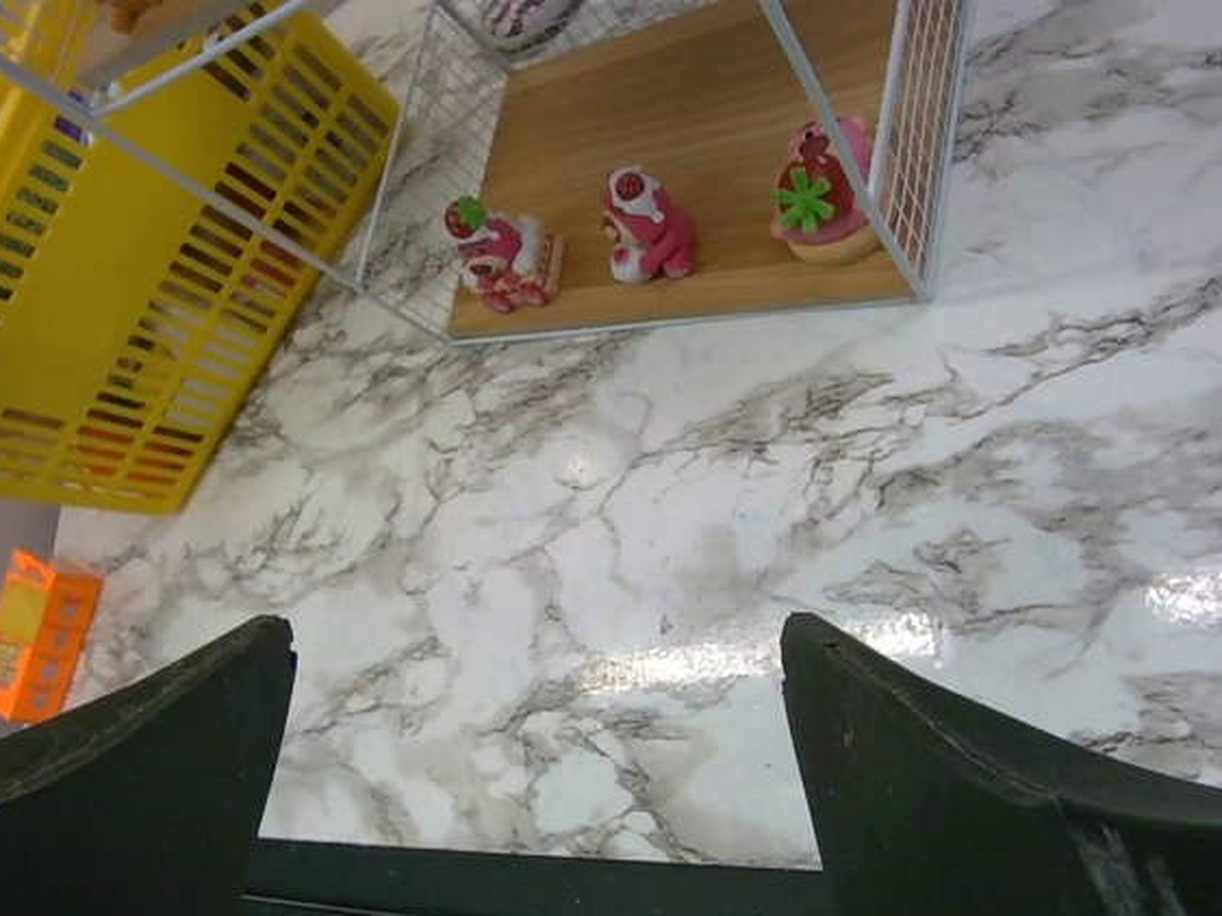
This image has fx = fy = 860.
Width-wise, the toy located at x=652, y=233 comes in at 4.7 centimetres.
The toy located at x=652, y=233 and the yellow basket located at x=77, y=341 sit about 40.4 centimetres from each other.
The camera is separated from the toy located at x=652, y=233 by 41.6 centimetres.
